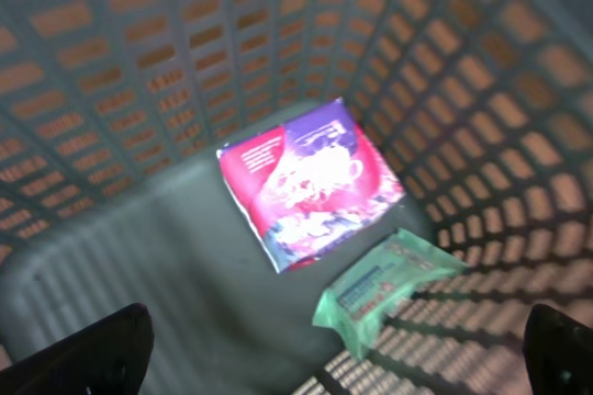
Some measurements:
which way from the gripper is the basket at (92, 168) in the image, left or right?
=> left
in the frame, does the green packet sit left or right of the basket at (92, 168)?
=> right
After a forward step of 9in, would the gripper's fingertips sit short of the green packet? (Y/N)
=> N
With a forward move of 4in, do the fingertips end up beyond where they'd be level with the basket at (92, 168)? (Y/N)
=> N
